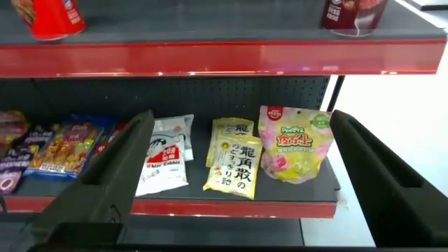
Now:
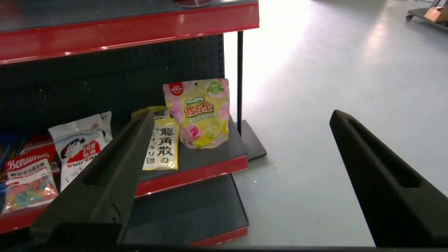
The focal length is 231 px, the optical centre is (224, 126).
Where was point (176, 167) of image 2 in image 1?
[251, 196]
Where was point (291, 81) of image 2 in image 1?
[383, 110]
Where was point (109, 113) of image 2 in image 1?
[192, 116]
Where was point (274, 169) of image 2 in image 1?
[346, 211]
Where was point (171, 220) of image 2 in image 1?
[224, 237]
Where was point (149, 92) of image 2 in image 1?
[237, 103]
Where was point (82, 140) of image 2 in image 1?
[164, 141]
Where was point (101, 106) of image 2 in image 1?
[187, 107]
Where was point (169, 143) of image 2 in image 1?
[248, 166]
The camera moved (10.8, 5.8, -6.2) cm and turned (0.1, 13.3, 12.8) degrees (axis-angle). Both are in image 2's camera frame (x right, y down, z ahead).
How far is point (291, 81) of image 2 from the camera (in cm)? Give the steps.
Match in image 1: (383, 110)
Lens distortion: small
With the camera's turn undone = (383, 110) rotated by (-0.1, -13.3, -12.8) degrees = (308, 87)
Shift in x = 308 - 291 = 17 px
Pixels from centre = 308 - 224 = 84 px
Depth = (focal length * move right - pixels from centre * move ahead) / shift = (231 * 10.8 - 84 * (-6.2)) / 17 = (2494.8 - (-520.8)) / 17 = 3015.6 / 17 = 177.4 cm
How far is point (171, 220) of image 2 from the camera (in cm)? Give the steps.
Match in image 1: (224, 237)
Lens distortion: small
With the camera's turn undone = (224, 237) rotated by (-0.1, -13.3, -12.8) degrees = (195, 242)
Shift in x = 195 - 171 = 24 px
Pixels from centre = 195 - 224 = -29 px
Depth = (focal length * move right - pixels from centre * move ahead) / shift = (231 * 10.8 - (-29) * (-6.2)) / 24 = (2494.8 - 179.8) / 24 = 2315 / 24 = 96.5 cm
